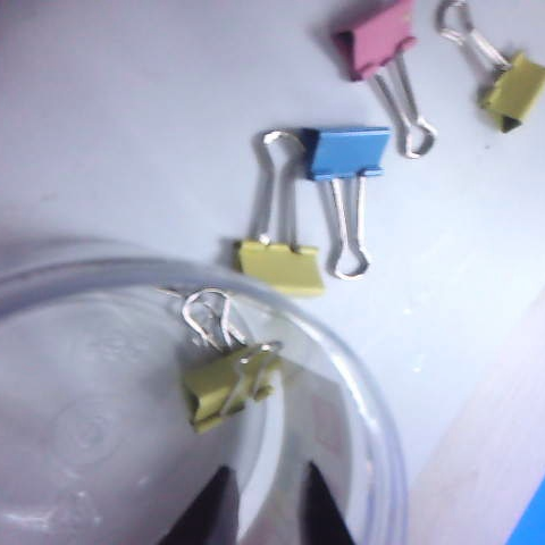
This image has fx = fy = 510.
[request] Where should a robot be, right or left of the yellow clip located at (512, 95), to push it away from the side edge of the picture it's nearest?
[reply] Right
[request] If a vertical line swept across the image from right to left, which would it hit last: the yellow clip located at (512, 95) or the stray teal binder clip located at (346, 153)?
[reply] The stray teal binder clip
